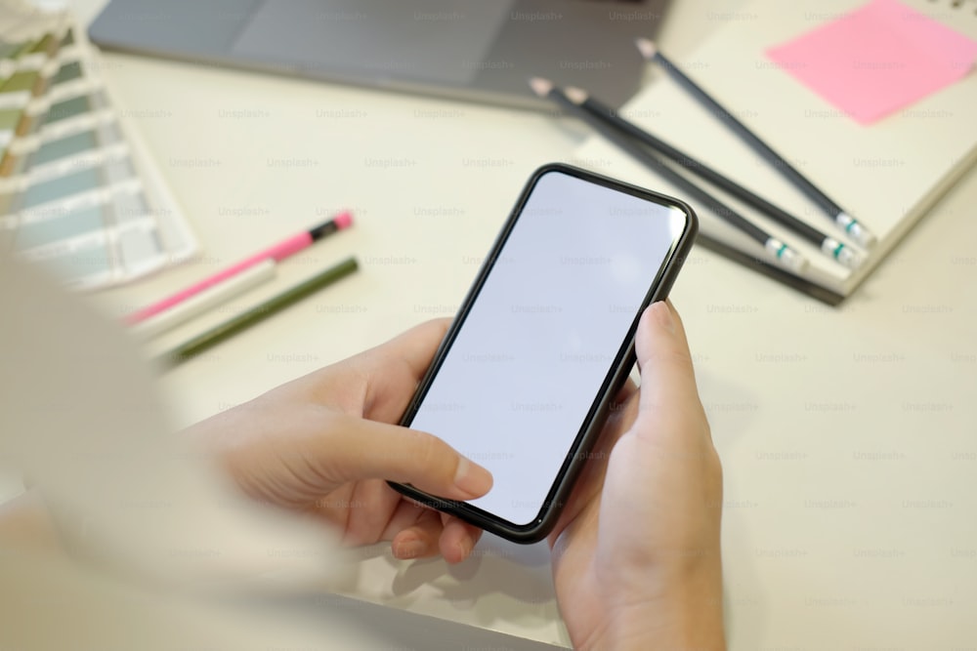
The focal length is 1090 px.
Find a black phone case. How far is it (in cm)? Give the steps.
Pixel: (608, 383)
Edges: (485, 529), (634, 186)
Apparent size = √((634 − 485)² + (529 − 186)²) = 374 px
Real size ≈ 14.4 cm
Distance from the camera = focal length × real size / apparent size = 1090 × 14.4 / 374 = 42.0 cm
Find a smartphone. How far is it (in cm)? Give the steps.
Pixel: (546, 340)
Edges: (467, 521), (616, 182)
Apparent size = √((616 − 467)² + (521 − 182)²) = 370 px
Real size ≈ 14.9 cm
Distance from the camera = focal length × real size / apparent size = 1090 × 14.9 / 370 = 43.9 cm
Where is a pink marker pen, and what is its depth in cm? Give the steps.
Pixel: (246, 264)
Edges: (125, 320), (352, 217)
Apparent size = √((352 − 125)² + (320 − 217)²) = 249 px
Real size ≈ 11.7 cm
Distance from the camera = focal length × real size / apparent size = 1090 × 11.7 / 249 = 51.2 cm
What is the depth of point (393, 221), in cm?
52.4
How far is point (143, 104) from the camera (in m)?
0.584
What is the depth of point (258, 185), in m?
0.544
